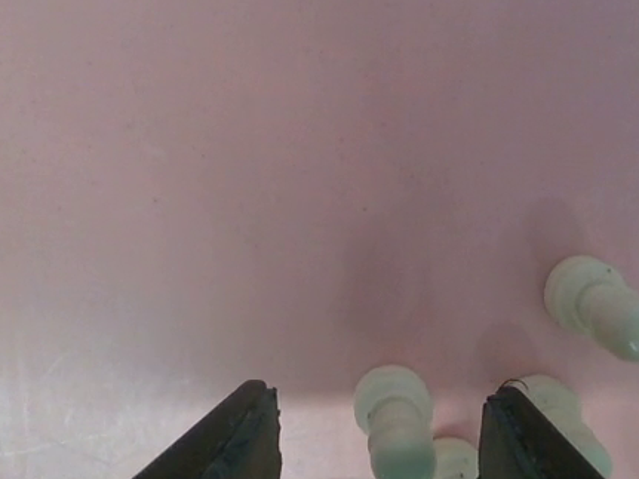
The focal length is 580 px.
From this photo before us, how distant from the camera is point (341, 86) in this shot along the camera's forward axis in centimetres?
11.2

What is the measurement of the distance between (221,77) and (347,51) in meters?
0.025

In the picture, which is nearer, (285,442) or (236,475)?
(236,475)

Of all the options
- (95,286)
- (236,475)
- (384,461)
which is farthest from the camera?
(95,286)

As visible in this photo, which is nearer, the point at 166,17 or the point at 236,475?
the point at 236,475

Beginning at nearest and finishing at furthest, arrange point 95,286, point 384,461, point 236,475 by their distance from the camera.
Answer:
point 236,475 → point 384,461 → point 95,286

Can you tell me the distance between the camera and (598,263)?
0.112 metres

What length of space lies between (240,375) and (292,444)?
19mm

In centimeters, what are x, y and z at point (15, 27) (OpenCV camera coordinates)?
(-5.6, -4.0, 11.2)

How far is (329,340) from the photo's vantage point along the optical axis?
0.122 meters

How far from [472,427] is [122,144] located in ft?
0.304

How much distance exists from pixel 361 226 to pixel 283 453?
51 mm

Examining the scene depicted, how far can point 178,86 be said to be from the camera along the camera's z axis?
0.113 meters

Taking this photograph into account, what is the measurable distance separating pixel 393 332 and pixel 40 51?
0.087 m

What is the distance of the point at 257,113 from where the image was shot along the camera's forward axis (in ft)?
0.373

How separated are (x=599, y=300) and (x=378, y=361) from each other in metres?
0.046

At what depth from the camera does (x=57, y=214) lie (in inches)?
4.66

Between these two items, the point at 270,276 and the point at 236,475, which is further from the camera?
the point at 270,276

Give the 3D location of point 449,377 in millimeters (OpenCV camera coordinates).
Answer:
(28, 29, 122)

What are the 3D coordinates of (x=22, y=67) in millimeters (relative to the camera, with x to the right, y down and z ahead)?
(-56, -33, 113)

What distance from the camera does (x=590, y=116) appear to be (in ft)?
0.366

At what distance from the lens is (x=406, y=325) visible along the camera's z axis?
0.396ft

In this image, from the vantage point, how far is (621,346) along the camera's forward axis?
9.5cm
